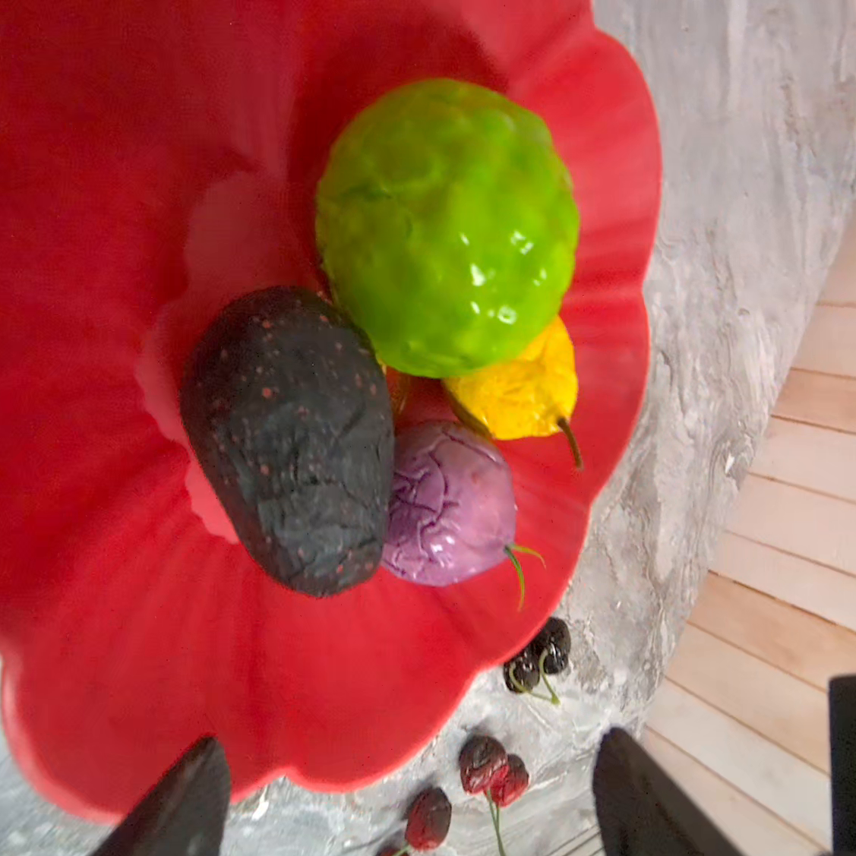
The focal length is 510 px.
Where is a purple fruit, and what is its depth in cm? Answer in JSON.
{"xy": [452, 501], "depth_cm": 16.9}
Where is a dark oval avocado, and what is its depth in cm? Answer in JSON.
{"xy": [285, 390], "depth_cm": 11.7}
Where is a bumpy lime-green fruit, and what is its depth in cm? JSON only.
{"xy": [447, 206], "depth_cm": 12.0}
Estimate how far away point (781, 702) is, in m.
0.559
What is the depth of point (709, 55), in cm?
28.0
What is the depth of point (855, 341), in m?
0.558
